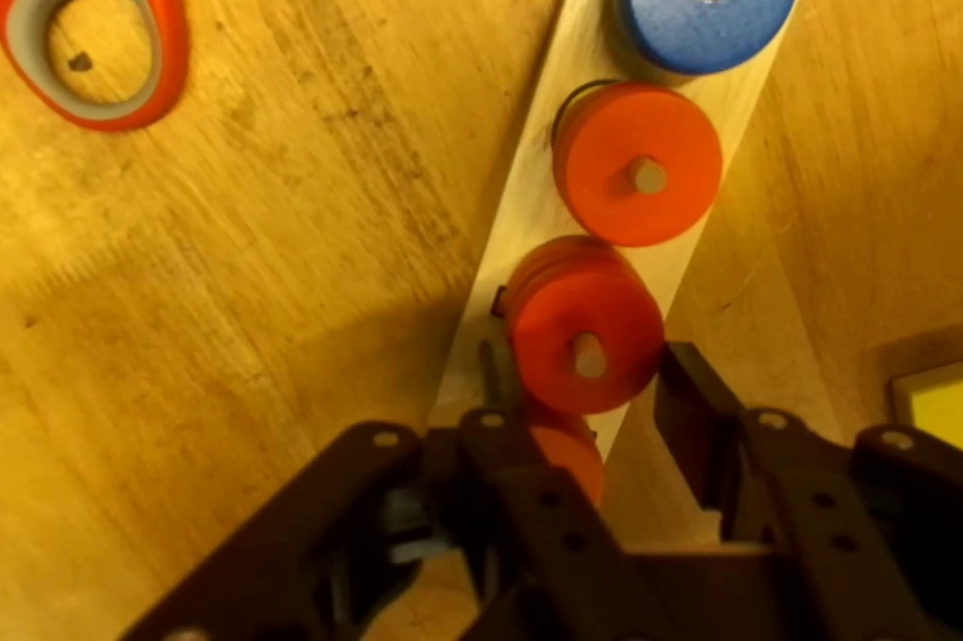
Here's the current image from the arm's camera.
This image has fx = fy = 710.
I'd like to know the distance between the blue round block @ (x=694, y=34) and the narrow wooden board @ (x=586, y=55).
3.0 centimetres
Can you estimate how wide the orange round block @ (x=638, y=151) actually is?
3.7 centimetres
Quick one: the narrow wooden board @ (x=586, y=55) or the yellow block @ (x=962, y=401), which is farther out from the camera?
The yellow block
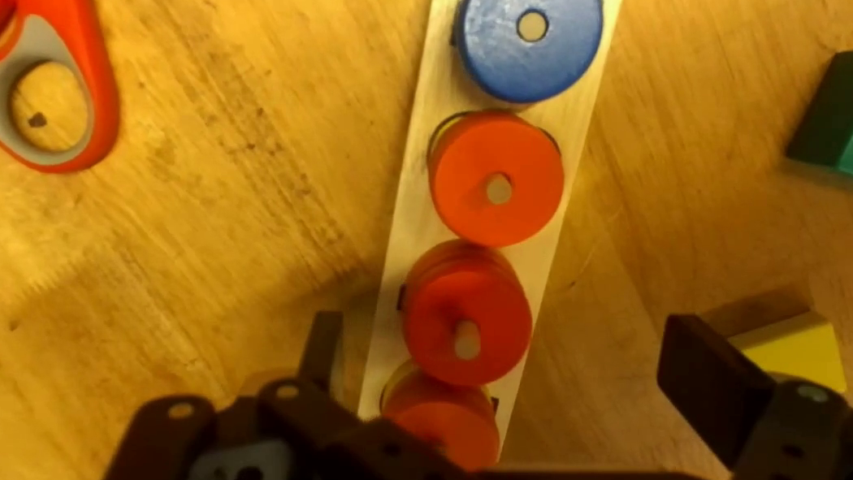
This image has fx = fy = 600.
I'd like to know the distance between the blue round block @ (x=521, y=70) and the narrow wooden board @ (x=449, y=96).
2.8 centimetres
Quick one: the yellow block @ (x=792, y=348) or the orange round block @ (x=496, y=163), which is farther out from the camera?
The yellow block
